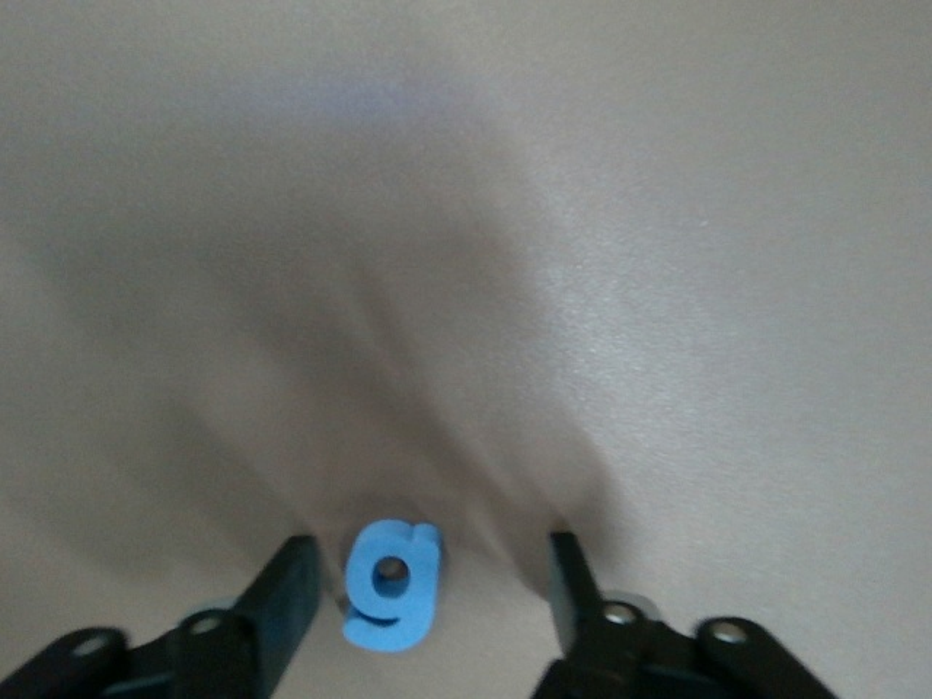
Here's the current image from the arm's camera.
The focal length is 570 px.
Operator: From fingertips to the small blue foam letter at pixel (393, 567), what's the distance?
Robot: 0.019 meters
